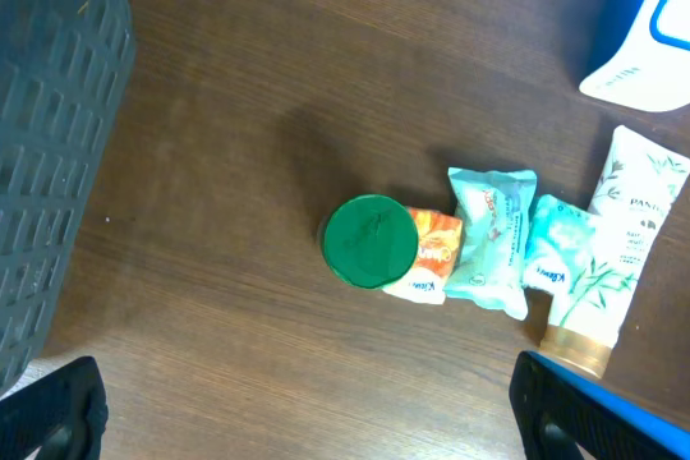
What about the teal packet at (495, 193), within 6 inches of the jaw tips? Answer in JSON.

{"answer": false}

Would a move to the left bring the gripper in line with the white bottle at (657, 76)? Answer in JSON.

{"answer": false}

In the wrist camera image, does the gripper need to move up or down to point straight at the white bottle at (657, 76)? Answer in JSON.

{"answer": "up"}

